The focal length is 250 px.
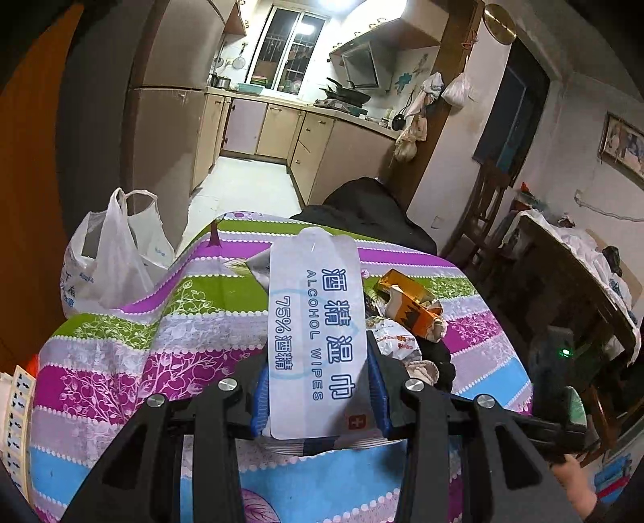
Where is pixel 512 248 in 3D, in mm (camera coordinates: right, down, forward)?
(1172, -162, 1182)

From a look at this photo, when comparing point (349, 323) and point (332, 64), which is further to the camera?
point (332, 64)

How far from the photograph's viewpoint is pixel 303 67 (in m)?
2.466

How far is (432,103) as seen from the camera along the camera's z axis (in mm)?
1149

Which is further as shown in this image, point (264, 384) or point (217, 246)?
point (217, 246)

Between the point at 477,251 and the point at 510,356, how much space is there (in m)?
1.712

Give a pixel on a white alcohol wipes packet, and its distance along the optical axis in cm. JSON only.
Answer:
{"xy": [316, 322], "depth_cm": 9.7}

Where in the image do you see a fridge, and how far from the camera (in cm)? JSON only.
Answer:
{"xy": [161, 121], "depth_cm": 53.8}

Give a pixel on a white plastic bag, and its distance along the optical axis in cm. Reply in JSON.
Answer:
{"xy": [113, 262], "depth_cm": 37.8}

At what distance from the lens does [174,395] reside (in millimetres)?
173

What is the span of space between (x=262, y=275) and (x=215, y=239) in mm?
290

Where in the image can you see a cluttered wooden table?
[572, 274]

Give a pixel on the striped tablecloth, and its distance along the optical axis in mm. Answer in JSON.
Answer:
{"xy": [193, 322], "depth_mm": 242}

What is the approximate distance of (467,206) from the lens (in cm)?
159.5

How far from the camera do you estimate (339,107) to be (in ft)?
5.639

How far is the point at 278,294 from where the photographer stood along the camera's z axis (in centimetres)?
10.2

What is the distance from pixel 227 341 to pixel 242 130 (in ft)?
9.671

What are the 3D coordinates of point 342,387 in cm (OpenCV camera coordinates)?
(0.8, 4.4, 8.9)

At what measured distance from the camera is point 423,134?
124.8cm

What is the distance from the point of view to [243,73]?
2.260m

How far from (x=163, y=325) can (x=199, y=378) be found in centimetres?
7.6

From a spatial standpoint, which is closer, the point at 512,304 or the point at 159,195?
the point at 159,195
